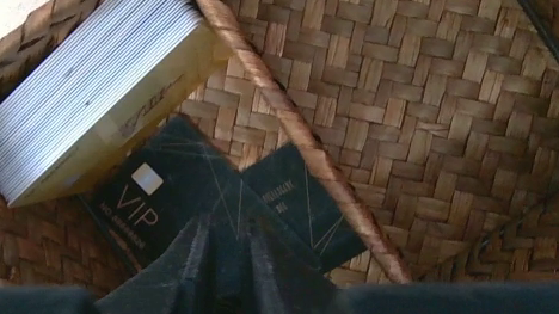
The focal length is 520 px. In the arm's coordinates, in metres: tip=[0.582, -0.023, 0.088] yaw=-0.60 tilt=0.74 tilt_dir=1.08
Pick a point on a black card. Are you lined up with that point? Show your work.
Black card: at (292, 191)
Where the gripper would land, going straight down: (243, 202)
Offset right in the image ≈ 0.019 m
Offset up in the image ≈ 0.004 m
Image right, in the arm's axes = (cos(yaw), sin(yaw)) = (cos(-0.60), sin(-0.60)) = (0.825, -0.565)
Image up, in the arm's axes = (-sin(yaw), cos(yaw)) = (0.565, 0.825)
Move = offset right × image right + offset up × image up = 0.019 × (0.825, -0.565) + 0.004 × (0.565, 0.825) = (0.018, -0.007) m
New position = tip + move = (0.582, -0.023) + (0.018, -0.007) = (0.600, -0.030) m
Distance to move = √(0.018² + (-0.007)²) = 0.019 m
Lined up (within 0.02 m)? 0.019 < 0.02, so yes
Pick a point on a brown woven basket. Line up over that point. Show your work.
Brown woven basket: at (507, 173)
Where the gripper would land, going straight down: (243, 202)
Offset right in the image ≈ 0.101 m
Offset up in the image ≈ 0.012 m
Image right, in the arm's axes = (cos(yaw), sin(yaw)) = (cos(-0.60), sin(-0.60)) = (0.825, -0.565)
Image up, in the arm's axes = (-sin(yaw), cos(yaw)) = (0.565, 0.825)
Move = offset right × image right + offset up × image up = 0.101 × (0.825, -0.565) + 0.012 × (0.565, 0.825) = (0.090, -0.047) m
New position = tip + move = (0.582, -0.023) + (0.090, -0.047) = (0.672, -0.070) m
Distance to move = √(0.090² + (-0.047)²) = 0.102 m
Lined up to begin with (within 0.02 m)? 0.102 ≥ 0.02, so no
